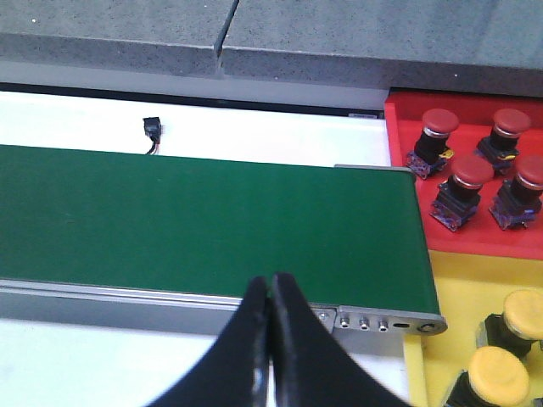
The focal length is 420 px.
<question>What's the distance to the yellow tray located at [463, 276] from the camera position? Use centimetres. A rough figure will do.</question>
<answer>40 cm.</answer>
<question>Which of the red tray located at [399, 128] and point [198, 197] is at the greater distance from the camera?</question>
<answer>The red tray located at [399, 128].</answer>
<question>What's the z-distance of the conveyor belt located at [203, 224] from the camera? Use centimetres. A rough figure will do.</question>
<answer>36 cm.</answer>
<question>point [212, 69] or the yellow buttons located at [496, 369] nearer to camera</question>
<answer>The yellow buttons located at [496, 369].</answer>
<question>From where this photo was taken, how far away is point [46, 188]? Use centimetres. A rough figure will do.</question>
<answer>38 cm.</answer>
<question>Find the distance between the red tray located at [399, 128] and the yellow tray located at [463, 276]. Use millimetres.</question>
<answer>225 mm.</answer>
